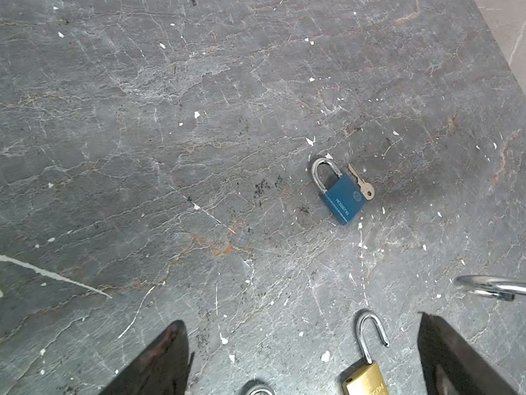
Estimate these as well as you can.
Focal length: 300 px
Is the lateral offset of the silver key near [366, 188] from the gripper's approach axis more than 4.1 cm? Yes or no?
yes
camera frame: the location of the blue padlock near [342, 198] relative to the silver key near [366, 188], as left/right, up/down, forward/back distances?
left by 3.0 cm, down by 0.6 cm and back by 3.4 cm
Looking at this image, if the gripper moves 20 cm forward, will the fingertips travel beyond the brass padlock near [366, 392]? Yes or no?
yes
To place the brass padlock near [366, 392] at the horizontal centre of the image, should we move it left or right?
left
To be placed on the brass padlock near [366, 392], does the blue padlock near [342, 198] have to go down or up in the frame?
down
